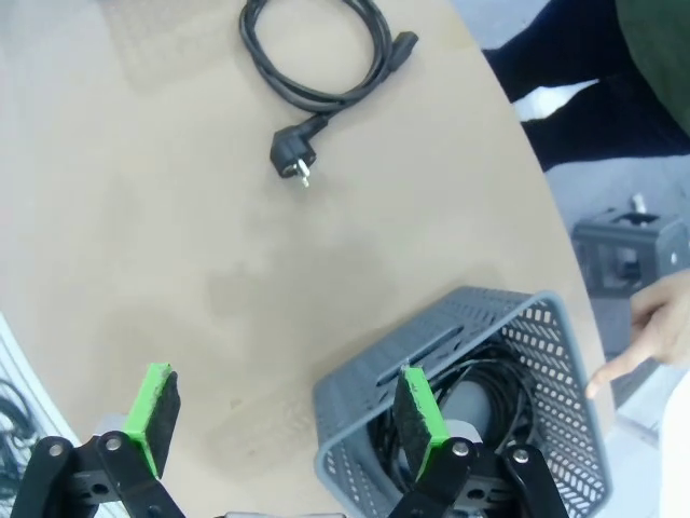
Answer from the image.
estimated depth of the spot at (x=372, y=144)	0.360 meters
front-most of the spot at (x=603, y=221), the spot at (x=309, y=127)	The spot at (x=309, y=127)
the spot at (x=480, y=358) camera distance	0.368 meters
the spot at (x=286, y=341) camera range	0.363 meters
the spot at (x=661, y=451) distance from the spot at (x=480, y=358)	0.582 meters
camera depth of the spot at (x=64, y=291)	0.318 meters
